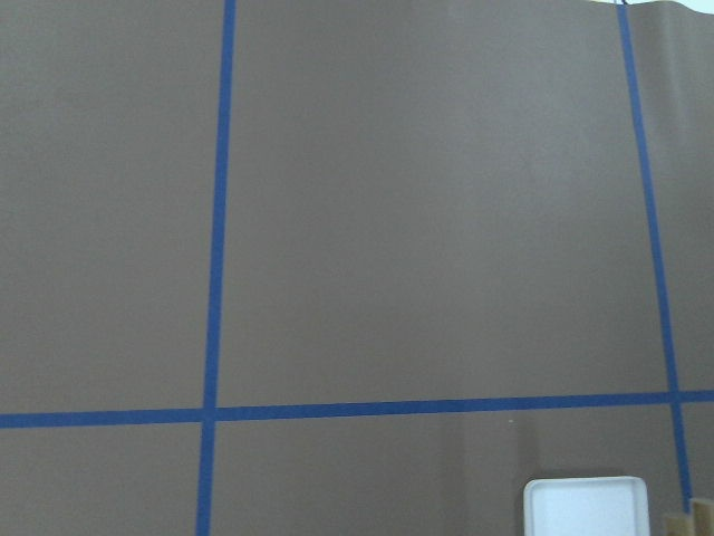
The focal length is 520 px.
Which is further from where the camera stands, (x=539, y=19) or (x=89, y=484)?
(x=539, y=19)

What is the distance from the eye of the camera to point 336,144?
446mm

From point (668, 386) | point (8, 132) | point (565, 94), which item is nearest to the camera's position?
point (8, 132)

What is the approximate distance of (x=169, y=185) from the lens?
0.413m

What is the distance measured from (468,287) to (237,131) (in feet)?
0.771

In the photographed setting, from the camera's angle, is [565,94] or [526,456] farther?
[565,94]

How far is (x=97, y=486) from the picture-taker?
1.198 ft

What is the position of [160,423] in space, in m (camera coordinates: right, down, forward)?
(-0.145, 0.112, 0.380)

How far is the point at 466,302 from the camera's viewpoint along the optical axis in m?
0.443

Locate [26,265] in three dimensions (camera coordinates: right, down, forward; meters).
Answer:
(-0.245, -0.004, 0.382)

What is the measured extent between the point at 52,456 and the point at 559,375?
1.307 feet

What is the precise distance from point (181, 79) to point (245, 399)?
0.266 metres

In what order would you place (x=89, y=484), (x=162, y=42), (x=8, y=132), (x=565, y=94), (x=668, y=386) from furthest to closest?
(x=565, y=94) → (x=668, y=386) → (x=162, y=42) → (x=8, y=132) → (x=89, y=484)

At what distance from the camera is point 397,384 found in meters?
0.419

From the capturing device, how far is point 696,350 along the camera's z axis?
47.7cm

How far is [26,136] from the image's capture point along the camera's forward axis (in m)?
0.399

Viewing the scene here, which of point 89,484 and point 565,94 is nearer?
point 89,484

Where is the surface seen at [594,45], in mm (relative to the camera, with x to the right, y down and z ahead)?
(237, -226, 518)

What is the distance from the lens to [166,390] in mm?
385

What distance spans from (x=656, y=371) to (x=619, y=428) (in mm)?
64

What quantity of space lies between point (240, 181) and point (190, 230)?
0.057 meters

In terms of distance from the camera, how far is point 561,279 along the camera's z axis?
18.27 inches

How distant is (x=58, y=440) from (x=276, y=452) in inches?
6.03
